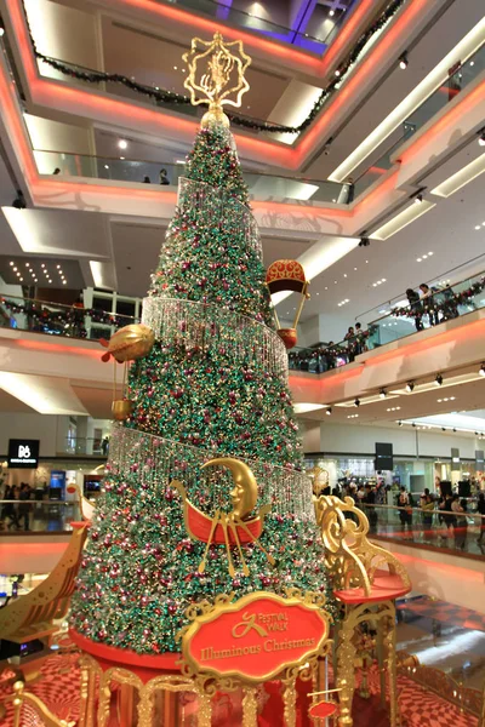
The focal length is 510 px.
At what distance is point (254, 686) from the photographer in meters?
2.45

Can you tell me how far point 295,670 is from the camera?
2.53 m

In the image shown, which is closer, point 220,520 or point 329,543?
point 220,520

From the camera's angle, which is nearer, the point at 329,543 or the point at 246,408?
the point at 246,408

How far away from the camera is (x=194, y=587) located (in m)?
2.68

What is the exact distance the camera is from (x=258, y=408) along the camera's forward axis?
10.5 ft

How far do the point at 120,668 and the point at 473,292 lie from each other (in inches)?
332

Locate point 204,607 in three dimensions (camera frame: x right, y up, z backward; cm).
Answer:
(-18, -116, -242)

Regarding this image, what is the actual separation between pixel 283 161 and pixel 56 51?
6.68m

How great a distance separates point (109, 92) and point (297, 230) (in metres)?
6.51

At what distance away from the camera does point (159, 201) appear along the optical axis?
11039mm

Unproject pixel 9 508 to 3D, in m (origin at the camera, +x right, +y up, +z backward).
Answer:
(-4.16, -2.58, -9.08)

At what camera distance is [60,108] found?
12.1m

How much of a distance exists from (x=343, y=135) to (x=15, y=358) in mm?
10096

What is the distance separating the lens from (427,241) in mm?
12680

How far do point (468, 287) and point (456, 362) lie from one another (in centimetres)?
137

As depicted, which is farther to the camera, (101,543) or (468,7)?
(468,7)

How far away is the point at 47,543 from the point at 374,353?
7867mm

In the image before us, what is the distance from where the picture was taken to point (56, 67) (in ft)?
38.6

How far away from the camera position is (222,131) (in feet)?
12.8

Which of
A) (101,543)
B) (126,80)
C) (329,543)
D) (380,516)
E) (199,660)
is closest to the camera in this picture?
(199,660)

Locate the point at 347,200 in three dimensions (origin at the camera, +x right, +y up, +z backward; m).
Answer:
(2.50, 3.89, -12.15)

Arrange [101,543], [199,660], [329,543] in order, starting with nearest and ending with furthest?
[199,660] < [101,543] < [329,543]
